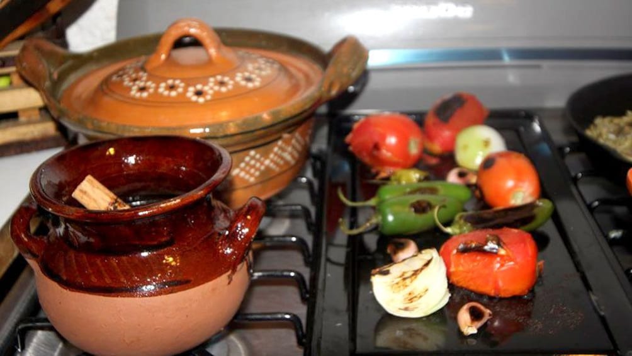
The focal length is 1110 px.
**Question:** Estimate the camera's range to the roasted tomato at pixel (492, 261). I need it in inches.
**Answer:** Around 31.2 inches

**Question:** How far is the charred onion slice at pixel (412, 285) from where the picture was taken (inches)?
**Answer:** Around 30.5 inches

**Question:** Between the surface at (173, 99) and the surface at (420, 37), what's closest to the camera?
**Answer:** The surface at (173, 99)

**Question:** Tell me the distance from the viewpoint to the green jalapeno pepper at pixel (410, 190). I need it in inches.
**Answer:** Around 35.8 inches

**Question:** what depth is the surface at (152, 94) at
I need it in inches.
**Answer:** Around 34.1 inches

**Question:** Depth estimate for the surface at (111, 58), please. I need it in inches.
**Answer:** Around 38.3 inches

